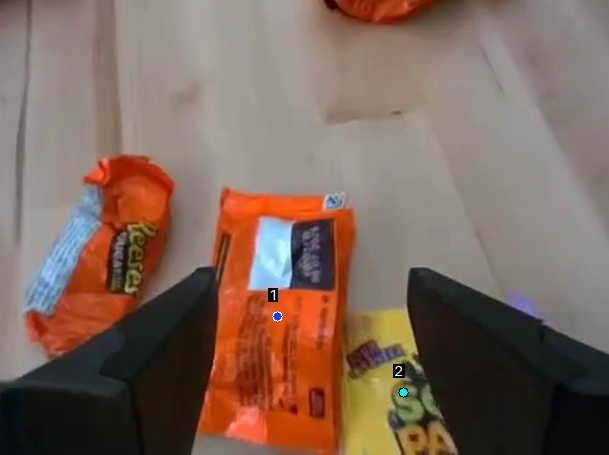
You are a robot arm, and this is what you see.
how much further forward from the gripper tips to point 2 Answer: Point 2 is 0.013 m ahead.
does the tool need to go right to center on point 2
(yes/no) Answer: Yes.
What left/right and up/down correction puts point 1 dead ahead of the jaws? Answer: Jog 0.009 m to the left and 0.027 m down.
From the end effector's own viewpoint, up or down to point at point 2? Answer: Shift down.
